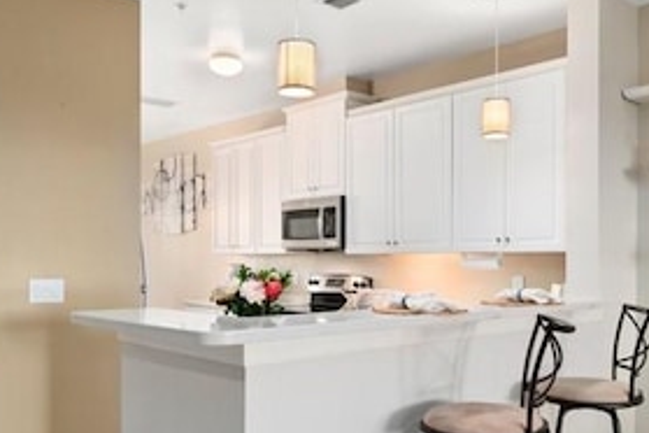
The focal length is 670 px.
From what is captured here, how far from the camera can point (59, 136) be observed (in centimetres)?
367

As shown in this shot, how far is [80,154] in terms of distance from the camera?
3738 mm

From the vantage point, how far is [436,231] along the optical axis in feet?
14.7

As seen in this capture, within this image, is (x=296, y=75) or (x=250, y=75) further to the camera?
(x=250, y=75)

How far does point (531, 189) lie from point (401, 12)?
130 cm

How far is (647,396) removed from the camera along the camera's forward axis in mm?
3663

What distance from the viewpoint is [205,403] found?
213 cm

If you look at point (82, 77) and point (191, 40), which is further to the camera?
point (191, 40)

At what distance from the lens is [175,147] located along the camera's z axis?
795 cm

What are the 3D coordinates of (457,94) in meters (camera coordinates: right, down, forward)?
(0.89, -0.79, 4.40)

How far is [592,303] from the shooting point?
328 cm

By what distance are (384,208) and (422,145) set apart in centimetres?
55

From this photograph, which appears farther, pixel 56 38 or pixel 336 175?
pixel 336 175

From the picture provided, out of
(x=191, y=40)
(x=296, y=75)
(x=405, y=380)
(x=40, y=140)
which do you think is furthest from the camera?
(x=191, y=40)

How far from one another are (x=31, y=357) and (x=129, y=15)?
1.94 metres

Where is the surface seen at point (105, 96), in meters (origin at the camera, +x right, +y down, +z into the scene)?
(-1.18, -0.64, 3.85)

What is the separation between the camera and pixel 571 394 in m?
2.57

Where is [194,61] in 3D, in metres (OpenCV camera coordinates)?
(-0.95, -1.14, 5.18)

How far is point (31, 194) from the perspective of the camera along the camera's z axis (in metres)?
3.56

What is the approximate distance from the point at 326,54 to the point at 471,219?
1.67 meters

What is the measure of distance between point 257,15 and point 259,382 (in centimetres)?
276

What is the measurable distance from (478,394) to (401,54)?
2.90 m

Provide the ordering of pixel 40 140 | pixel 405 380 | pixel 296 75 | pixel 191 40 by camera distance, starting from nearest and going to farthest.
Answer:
pixel 405 380
pixel 296 75
pixel 40 140
pixel 191 40
